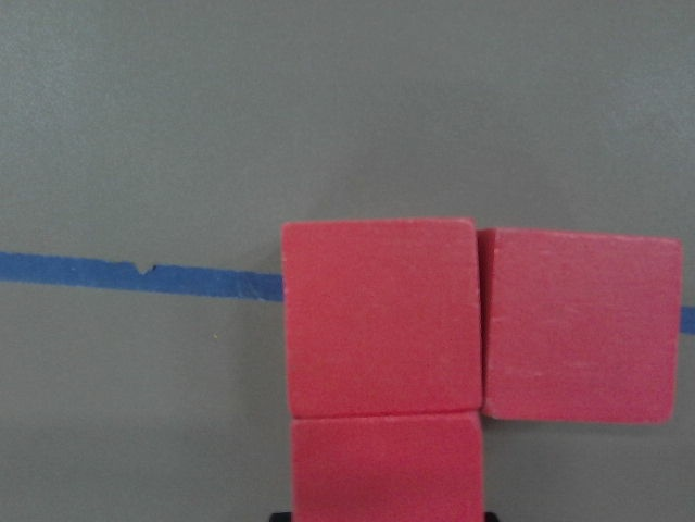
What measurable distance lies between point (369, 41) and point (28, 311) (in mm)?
152

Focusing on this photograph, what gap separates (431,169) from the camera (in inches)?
7.05

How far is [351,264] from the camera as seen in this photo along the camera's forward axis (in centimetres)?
13.0

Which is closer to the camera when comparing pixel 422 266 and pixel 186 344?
pixel 422 266

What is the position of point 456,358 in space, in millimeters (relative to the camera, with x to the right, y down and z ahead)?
(28, 25, 132)

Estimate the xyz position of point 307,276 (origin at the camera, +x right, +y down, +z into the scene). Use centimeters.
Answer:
(-1.0, 0.4, 13.0)

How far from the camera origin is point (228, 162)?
0.579 feet

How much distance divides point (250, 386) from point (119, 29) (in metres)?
0.132

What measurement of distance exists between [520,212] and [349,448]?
10.3cm

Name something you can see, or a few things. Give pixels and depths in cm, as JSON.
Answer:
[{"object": "block there", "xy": [386, 469], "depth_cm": 13.2}]

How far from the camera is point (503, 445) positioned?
18.1cm

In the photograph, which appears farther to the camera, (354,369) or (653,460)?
(653,460)

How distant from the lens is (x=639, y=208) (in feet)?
0.596

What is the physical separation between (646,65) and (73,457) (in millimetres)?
247

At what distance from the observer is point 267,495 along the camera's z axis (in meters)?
0.179

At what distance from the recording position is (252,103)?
176 mm

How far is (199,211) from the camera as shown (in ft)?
0.579
